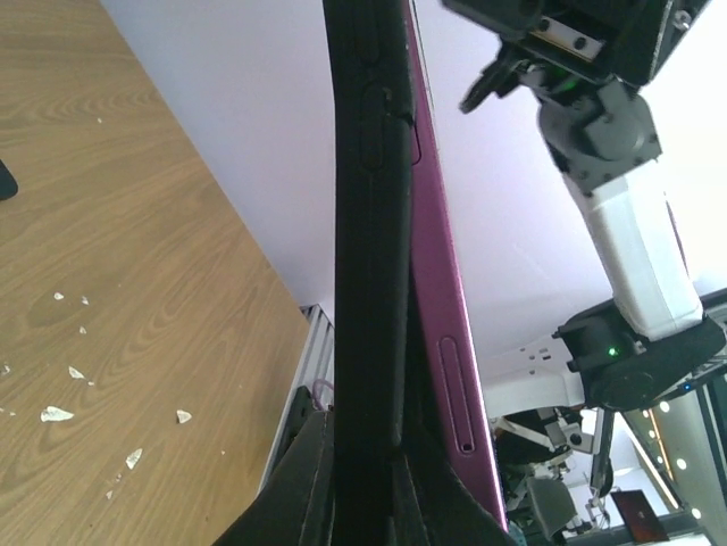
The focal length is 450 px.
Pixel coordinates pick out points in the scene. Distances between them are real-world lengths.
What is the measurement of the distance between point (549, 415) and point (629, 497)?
2.936 metres

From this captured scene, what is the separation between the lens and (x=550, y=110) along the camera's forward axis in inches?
12.32

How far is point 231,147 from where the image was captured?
68.7 centimetres

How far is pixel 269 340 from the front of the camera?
2.010ft

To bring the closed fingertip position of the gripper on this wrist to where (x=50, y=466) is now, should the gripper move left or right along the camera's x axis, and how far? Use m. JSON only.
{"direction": "left", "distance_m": 0.204}

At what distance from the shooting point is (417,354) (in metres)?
0.087

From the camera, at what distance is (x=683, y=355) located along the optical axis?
0.401 meters

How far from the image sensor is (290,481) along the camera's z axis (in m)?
0.063

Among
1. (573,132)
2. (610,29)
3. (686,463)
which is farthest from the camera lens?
(686,463)

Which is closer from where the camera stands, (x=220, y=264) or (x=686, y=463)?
(x=220, y=264)

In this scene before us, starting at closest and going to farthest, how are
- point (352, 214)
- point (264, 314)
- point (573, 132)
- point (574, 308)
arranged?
point (352, 214)
point (573, 132)
point (264, 314)
point (574, 308)

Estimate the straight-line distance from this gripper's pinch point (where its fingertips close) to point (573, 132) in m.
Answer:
0.285

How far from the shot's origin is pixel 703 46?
59.4 centimetres

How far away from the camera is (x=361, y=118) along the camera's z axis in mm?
63

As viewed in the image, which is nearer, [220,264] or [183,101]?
[220,264]

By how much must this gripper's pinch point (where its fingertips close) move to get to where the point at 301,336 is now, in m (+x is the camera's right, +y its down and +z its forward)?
(-0.096, 0.058, 0.613)

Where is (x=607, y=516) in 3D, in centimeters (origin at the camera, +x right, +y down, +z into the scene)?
(172.5, 168.0, 309.9)

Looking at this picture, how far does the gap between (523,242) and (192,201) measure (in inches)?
20.25

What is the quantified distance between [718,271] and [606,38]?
719mm

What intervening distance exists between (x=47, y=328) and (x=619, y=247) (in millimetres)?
445

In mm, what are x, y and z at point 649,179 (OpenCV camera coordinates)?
(212, -73, 326)

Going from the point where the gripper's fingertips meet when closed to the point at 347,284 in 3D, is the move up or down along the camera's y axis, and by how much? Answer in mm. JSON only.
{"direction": "up", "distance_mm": 33}

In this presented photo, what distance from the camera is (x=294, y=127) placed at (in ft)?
2.204

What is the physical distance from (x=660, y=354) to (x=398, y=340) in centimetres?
43.4

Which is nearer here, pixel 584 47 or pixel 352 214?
pixel 352 214

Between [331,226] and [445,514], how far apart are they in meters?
0.699

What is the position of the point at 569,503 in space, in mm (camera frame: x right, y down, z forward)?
(1449, 1571, 3077)
